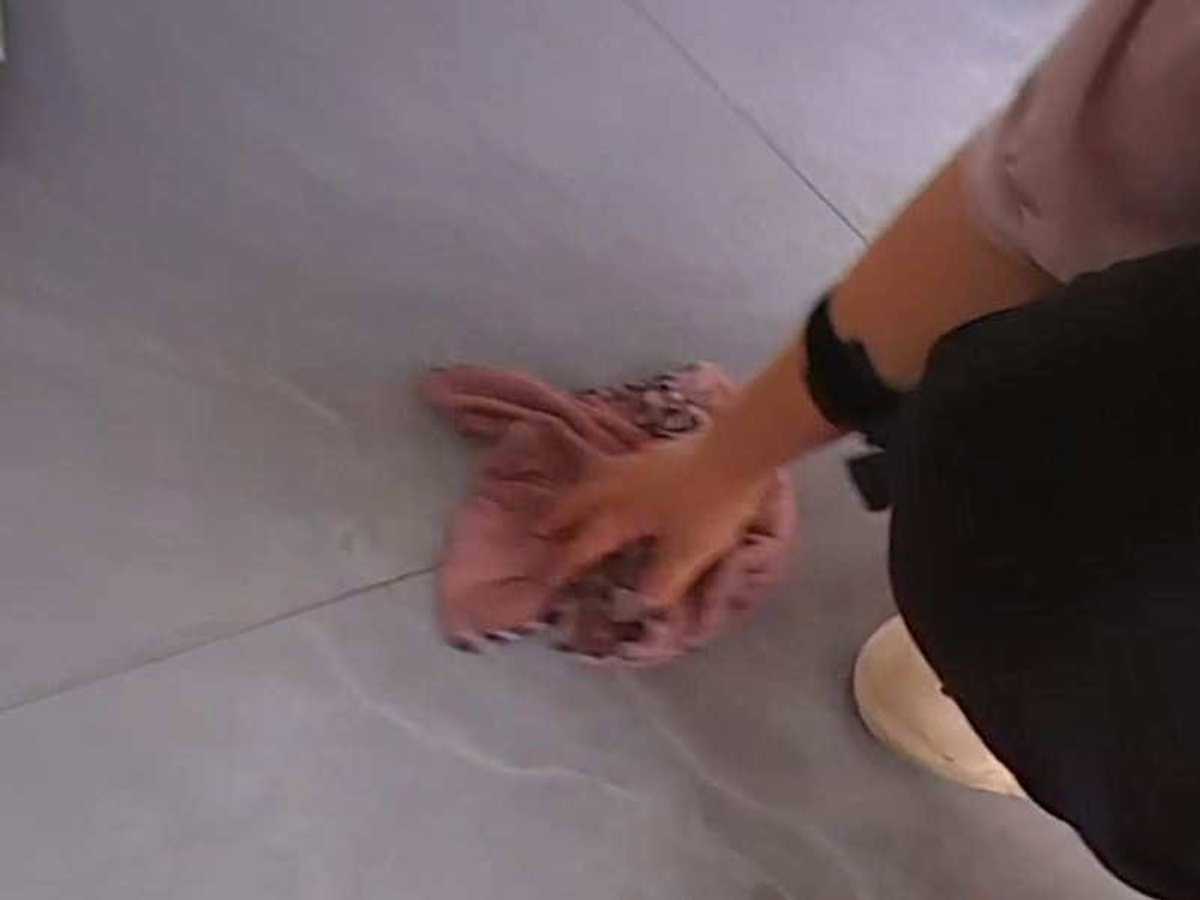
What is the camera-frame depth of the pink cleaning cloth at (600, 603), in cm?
59.3
